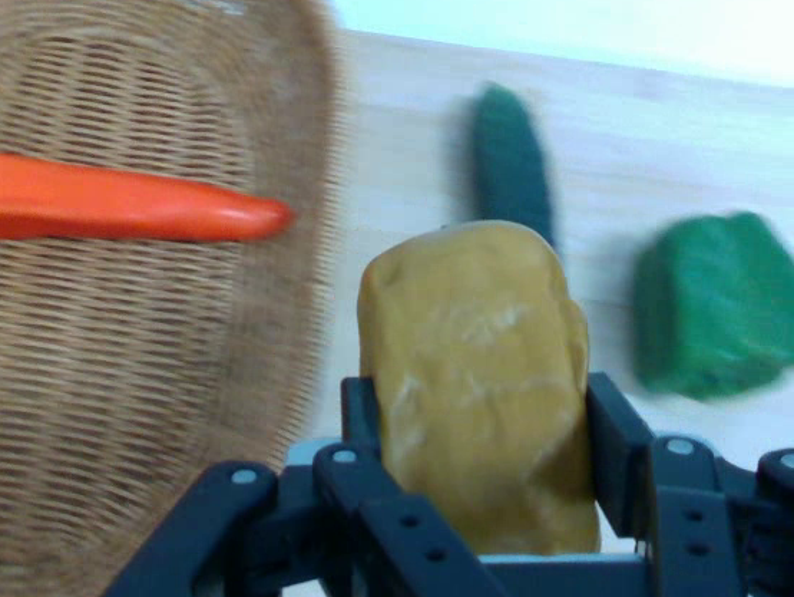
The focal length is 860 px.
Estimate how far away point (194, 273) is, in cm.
41.3
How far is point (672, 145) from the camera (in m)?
0.462
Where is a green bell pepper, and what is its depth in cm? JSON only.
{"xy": [714, 306], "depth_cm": 37.3}
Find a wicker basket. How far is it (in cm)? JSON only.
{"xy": [92, 451], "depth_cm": 38.2}
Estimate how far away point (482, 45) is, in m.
0.478
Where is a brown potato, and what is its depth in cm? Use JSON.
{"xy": [479, 373], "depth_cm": 18.0}
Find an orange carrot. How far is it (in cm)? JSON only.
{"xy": [78, 197], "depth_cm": 39.4}
